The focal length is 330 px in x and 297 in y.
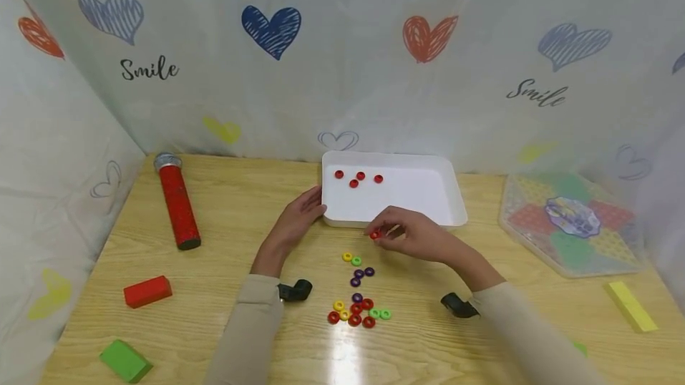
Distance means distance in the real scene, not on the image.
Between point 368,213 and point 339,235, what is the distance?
11.5 centimetres

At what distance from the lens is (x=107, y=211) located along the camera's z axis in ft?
1.829

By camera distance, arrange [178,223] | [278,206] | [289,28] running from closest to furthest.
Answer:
[289,28] → [178,223] → [278,206]

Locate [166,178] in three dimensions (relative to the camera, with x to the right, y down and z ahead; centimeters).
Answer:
(-33.0, -2.9, 59.8)

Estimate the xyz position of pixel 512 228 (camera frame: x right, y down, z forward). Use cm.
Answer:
(32.7, 7.9, 67.1)

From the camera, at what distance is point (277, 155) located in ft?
2.304

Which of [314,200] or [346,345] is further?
[314,200]

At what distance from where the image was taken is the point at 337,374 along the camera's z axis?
1.546 feet

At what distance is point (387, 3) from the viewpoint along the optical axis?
0.430m

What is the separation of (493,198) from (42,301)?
806 mm

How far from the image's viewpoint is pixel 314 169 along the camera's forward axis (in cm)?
71.9

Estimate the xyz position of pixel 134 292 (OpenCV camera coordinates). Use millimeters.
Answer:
(-312, 167, 469)

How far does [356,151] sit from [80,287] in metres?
0.552

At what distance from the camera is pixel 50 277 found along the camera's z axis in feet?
1.399

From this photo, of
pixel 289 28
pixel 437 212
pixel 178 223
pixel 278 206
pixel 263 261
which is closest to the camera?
pixel 289 28

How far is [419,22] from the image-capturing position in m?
0.454

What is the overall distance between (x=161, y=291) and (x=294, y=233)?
0.231 meters

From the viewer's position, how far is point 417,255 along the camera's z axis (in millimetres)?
484

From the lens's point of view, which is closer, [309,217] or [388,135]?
[309,217]

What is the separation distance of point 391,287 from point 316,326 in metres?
0.147

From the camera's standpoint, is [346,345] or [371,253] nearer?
[346,345]

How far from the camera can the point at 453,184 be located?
681 mm

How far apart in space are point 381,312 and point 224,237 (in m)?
0.304
